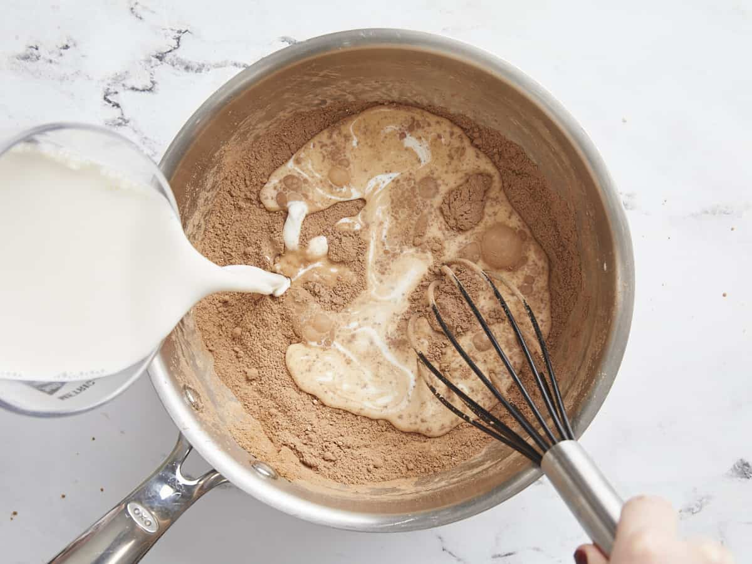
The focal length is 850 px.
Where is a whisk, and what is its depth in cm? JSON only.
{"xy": [541, 442], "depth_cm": 35.7}
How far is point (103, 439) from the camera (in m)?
0.431
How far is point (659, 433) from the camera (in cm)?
43.3
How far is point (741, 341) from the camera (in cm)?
43.5
